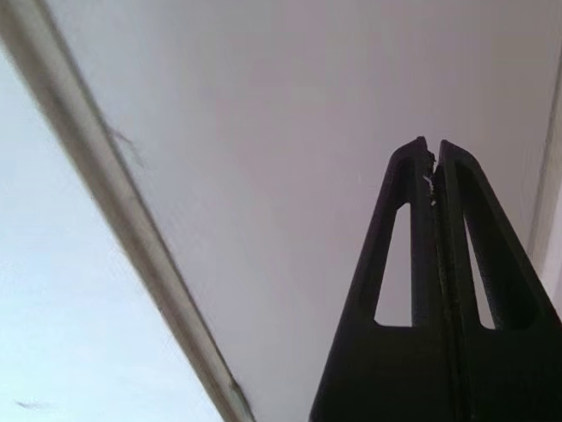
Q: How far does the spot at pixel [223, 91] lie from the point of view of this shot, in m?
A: approx. 0.597 m
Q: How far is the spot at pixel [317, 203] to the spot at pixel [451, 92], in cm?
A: approx. 21.4 cm
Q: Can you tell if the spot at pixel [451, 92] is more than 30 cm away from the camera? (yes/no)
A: yes
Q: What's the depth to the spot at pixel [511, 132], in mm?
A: approx. 661 mm
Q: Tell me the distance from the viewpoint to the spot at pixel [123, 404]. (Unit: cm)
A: approx. 88.2 cm
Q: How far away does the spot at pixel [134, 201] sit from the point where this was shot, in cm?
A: approx. 67.8 cm
